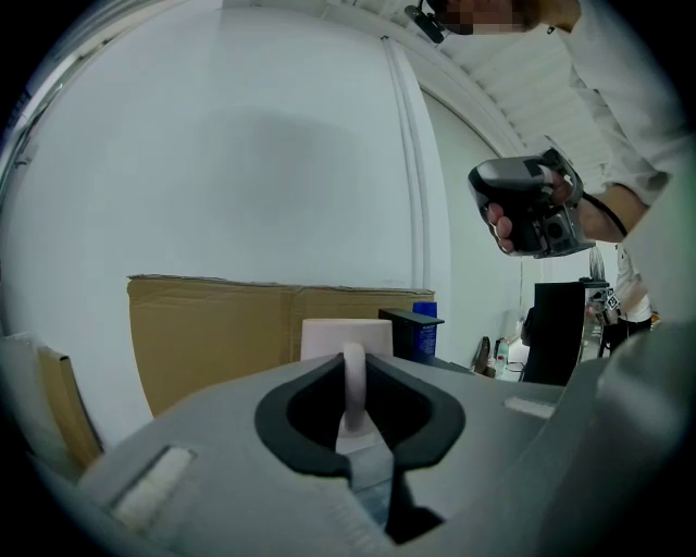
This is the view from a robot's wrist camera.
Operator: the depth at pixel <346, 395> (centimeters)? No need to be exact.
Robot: The camera is 10 centimeters from pixel <346, 395>.
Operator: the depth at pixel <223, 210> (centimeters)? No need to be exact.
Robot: The camera is 24 centimeters from pixel <223, 210>.
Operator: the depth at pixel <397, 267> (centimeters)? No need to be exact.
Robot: The camera is 38 centimeters from pixel <397, 267>.
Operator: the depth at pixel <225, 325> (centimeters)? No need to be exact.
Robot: The camera is 21 centimeters from pixel <225, 325>.
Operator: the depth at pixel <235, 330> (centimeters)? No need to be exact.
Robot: The camera is 22 centimeters from pixel <235, 330>.
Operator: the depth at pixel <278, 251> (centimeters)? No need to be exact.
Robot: The camera is 28 centimeters from pixel <278, 251>.
